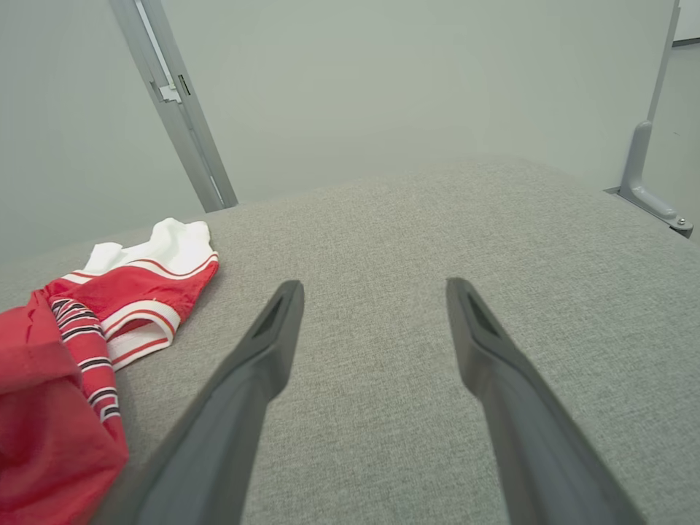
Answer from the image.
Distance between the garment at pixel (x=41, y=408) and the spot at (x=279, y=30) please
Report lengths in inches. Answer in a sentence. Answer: From the garment at pixel (x=41, y=408) to the spot at (x=279, y=30) it is 26.2 inches.
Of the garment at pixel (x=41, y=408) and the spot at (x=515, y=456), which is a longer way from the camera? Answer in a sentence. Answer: From the camera's viewpoint, the farther of the garment at pixel (x=41, y=408) and the spot at (x=515, y=456) is the garment at pixel (x=41, y=408).
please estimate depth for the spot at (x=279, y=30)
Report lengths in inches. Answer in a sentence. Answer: The spot at (x=279, y=30) sits 24.6 inches from the camera.
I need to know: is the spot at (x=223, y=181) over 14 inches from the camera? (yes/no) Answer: Yes
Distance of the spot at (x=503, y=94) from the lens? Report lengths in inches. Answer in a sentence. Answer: The spot at (x=503, y=94) sits 28.7 inches from the camera.
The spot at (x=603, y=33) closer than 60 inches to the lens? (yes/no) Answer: Yes
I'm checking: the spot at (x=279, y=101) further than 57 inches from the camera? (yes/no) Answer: No
